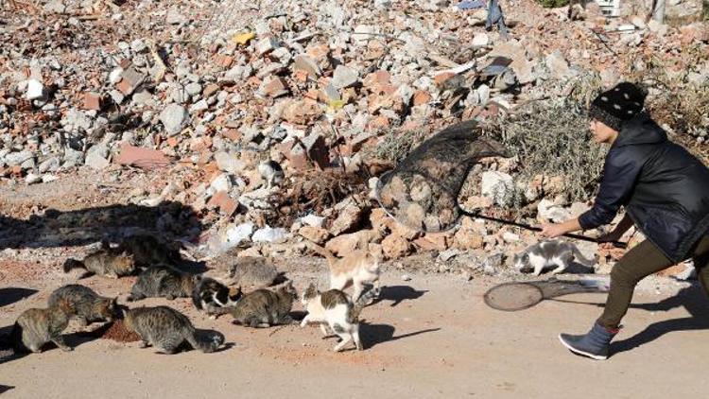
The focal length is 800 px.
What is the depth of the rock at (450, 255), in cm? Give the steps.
Edges: (439, 259), (459, 250)
Physical span ≈ 23.3 cm
Apparent span = √((459 − 439)² + (259 − 250)²) = 22 px
Depth = focal length × physical span / apparent span = 800 × 23.3 / 22 = 847.3 cm
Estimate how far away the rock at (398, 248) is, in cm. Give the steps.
Edges: (381, 246), (412, 246)
Physical span ≈ 32.9 cm
Apparent span = 412 − 381 = 31 px
Depth = focal length × physical span / apparent span = 800 × 32.9 / 31 = 849.0 cm
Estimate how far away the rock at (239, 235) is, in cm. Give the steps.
Edges: (225, 240), (254, 227)
Physical span ≈ 36.5 cm
Apparent span = √((254 − 225)² + (240 − 227)²) = 32 px
Depth = focal length × physical span / apparent span = 800 × 36.5 / 32 = 912.5 cm
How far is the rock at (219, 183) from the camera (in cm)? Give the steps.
Edges: (209, 184), (232, 184)
Physical span ≈ 28.9 cm
Apparent span = 232 − 209 = 23 px
Depth = focal length × physical span / apparent span = 800 × 28.9 / 23 = 1005.2 cm
